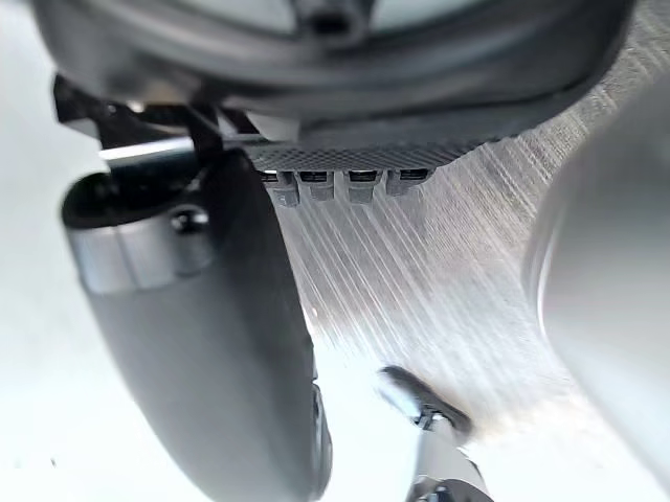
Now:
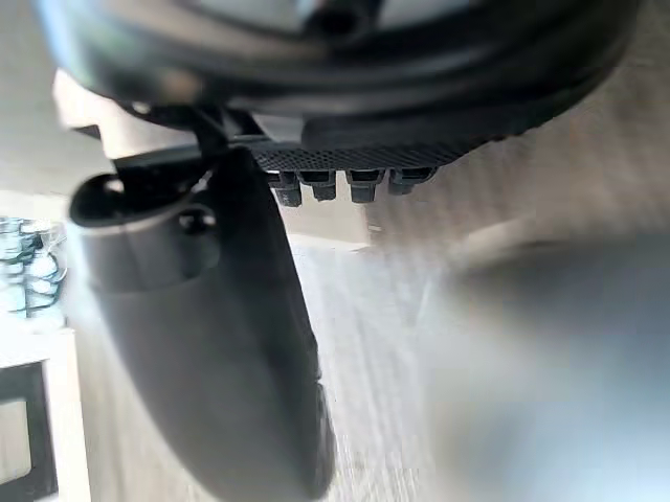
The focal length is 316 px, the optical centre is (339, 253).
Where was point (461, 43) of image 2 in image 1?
on the gripper
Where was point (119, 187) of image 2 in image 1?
on the gripper
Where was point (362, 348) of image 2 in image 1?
hidden
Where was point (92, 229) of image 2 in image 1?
on the gripper
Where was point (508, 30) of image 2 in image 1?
on the gripper
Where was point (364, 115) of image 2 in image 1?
on the gripper
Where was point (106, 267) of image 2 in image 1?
on the gripper
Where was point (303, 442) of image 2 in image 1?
on the gripper
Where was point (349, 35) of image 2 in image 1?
on the gripper
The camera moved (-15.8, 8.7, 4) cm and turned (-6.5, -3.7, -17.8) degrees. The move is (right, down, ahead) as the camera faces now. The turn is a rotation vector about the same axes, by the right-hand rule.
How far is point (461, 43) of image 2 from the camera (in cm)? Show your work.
In image 1: it moves with the camera, so can't triangulate
Depth ≈ 4.4 cm
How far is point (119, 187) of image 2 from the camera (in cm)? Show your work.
In image 1: it moves with the camera, so can't triangulate
Depth ≈ 5.7 cm
